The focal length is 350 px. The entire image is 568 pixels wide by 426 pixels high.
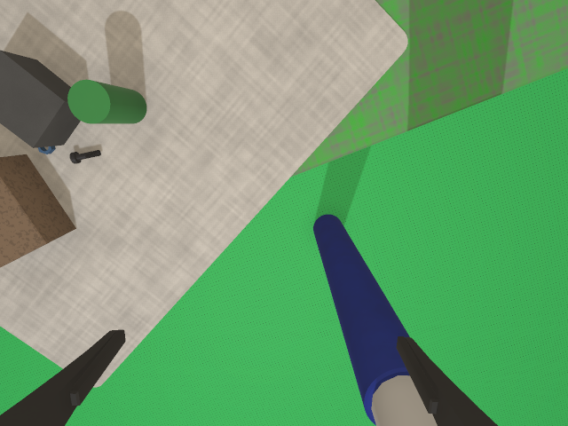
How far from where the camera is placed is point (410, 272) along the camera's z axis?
3.688 ft

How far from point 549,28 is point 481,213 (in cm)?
84.3

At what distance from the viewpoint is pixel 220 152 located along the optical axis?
0.356 metres

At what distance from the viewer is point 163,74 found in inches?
13.32

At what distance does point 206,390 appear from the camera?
1.229 metres

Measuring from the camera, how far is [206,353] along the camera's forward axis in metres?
1.193

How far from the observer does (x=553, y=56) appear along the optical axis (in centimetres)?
33.8

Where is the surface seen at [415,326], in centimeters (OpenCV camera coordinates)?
(43.6, 37.4, 117.1)

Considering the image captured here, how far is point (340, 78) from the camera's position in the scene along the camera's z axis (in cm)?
34.0

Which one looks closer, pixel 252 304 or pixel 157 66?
pixel 157 66

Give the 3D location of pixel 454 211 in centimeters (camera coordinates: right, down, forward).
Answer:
(51.9, -0.4, 107.6)

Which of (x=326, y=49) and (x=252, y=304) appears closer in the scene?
(x=326, y=49)

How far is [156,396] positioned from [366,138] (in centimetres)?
124.7

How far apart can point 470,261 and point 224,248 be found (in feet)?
3.247

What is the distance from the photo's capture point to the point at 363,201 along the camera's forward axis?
106.8 cm

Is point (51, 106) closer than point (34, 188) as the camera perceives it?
Yes

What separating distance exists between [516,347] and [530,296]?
0.615ft
